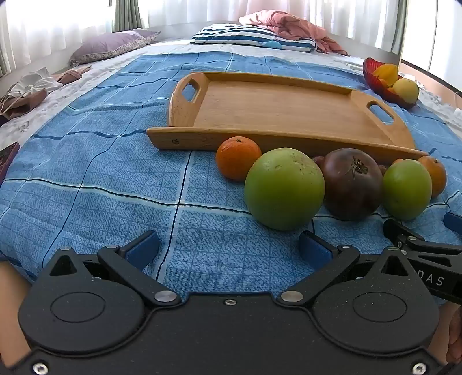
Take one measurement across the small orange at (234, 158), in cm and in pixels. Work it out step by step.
Actual size ≈ 4.0 cm
Edges: (223, 176), (248, 138)
Size in pixels = √((248 - 223)² + (176 - 138)²) = 45 px
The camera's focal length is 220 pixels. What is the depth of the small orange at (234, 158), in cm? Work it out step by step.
Depth = focal length · actual size / size in pixels = 220 · 4.0 / 45 = 19.6 cm
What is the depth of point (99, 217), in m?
0.15
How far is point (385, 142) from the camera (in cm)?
26.2
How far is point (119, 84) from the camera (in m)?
0.42
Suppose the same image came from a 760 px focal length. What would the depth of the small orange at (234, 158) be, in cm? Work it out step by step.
Depth = focal length · actual size / size in pixels = 760 · 4.0 / 45 = 67.6 cm
